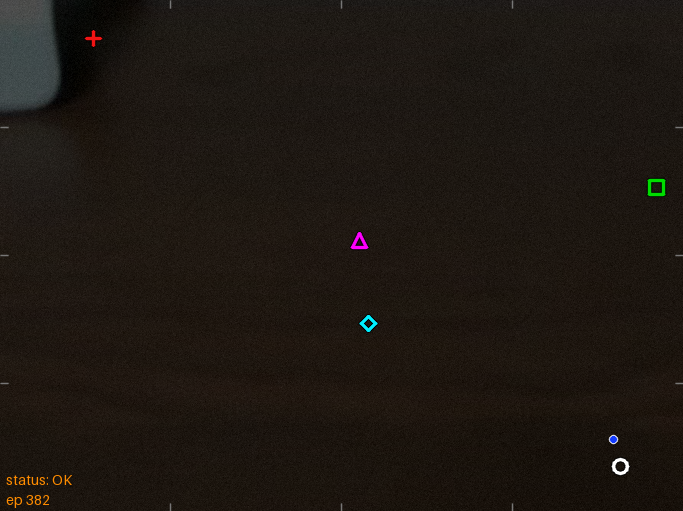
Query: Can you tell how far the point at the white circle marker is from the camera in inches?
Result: 12.0
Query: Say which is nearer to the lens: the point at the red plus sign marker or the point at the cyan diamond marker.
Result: point at the cyan diamond marker
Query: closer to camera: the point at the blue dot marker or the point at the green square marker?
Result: point at the blue dot marker
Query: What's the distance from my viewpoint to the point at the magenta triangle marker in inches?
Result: 16.0
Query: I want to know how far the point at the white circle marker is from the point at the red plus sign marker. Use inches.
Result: 15.7
